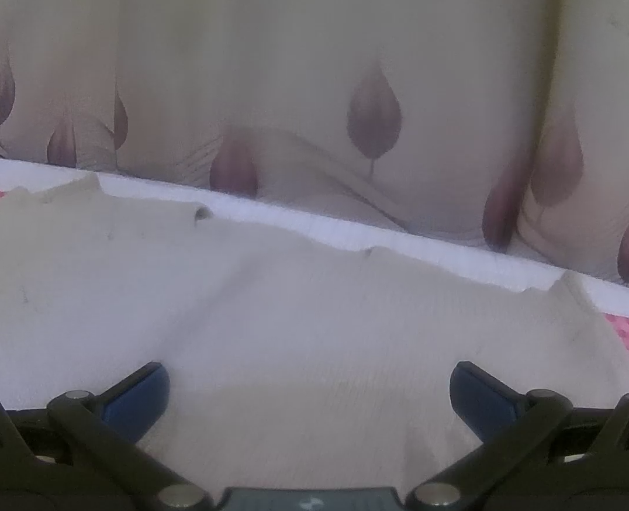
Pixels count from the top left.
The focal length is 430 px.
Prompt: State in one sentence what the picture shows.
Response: The picture shows an open gripper in front of a pale cloth item laid out on a white surface, with a leaf-patterned curtain behind it.

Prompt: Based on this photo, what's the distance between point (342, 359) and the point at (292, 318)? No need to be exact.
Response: Measured in 3D, the distance from point (342, 359) to the point at (292, 318) is 4 cm.

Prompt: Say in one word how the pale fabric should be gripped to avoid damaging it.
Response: Gently

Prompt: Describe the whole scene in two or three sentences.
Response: A pale, cream-coloured piece of fabric, which looks like a garment, is spread out over a white surface, with bits of pink showing at the sides. Behind it hangs a light curtain printed with purplish leaf shapes. The two dark fingers of a gripper, with blue pads, reach in from the bottom corners.

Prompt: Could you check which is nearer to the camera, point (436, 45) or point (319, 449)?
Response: Comparing how far point (436, 45) and point (319, 449) are from the camera, the nearer is point (319, 449).

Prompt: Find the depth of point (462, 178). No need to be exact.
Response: The image puts point (462, 178) at a depth of 40 cm.

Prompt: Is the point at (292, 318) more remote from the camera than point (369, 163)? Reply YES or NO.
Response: NO

